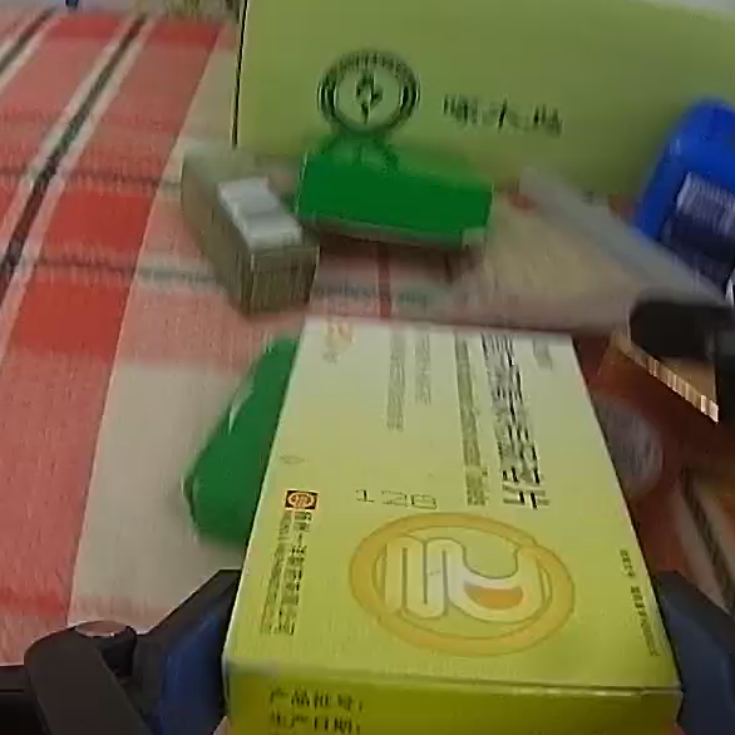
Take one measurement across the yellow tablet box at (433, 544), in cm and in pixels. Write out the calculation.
Physical span ~ 5.9 cm
Opposite edges: (251, 537), (639, 554)
Span in pixels = sqrt((639 - 251)**2 + (554 - 537)**2) = 388 px
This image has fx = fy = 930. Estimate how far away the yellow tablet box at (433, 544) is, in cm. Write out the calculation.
Distance = focal length * physical span / span in pixels = 930 * 5.9 / 388 = 14.1 cm
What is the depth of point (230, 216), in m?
0.275
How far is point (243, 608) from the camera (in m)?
0.125
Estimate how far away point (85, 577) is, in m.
0.199
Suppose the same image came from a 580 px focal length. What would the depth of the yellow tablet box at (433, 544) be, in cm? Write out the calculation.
Distance = focal length * physical span / span in pixels = 580 * 5.9 / 388 = 8.8 cm
